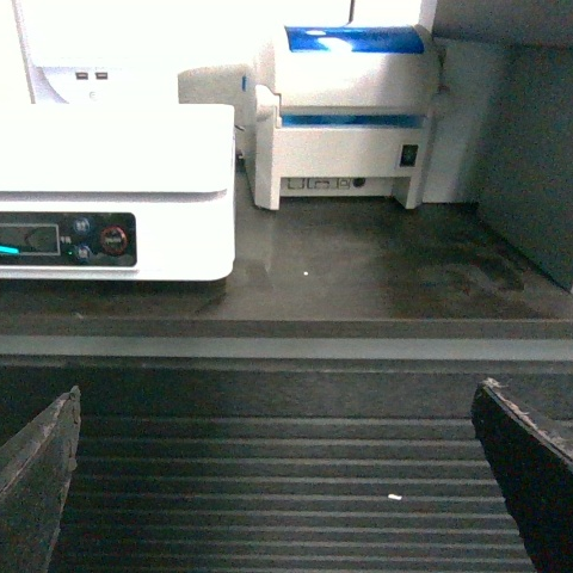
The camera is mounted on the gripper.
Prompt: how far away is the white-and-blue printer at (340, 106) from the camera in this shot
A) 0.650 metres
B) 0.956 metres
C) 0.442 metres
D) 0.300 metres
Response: C

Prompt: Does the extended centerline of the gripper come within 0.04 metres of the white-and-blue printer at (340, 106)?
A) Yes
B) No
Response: B

